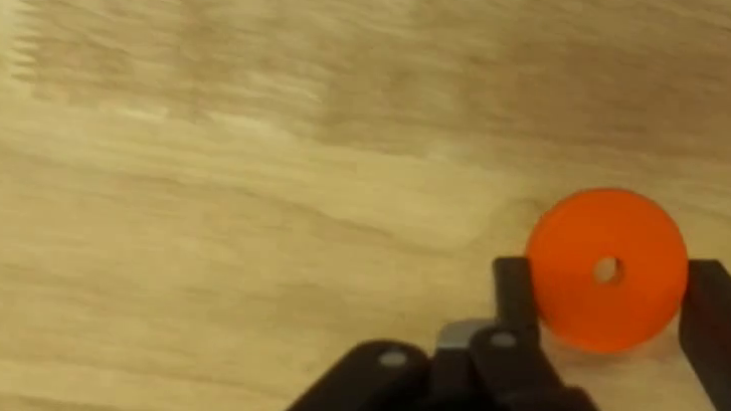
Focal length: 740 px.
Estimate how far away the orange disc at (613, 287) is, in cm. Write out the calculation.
Actual span ≈ 3.5 cm
Edge pixels: (593, 190), (626, 347)
Apparent span = √((626 - 593)² + (347 - 190)²) = 160 px
Depth = focal length · actual span / apparent span = 740 · 3.5 / 160 = 16.2 cm
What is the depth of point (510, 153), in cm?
19.7
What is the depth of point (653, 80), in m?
0.200
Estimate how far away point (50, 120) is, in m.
0.187
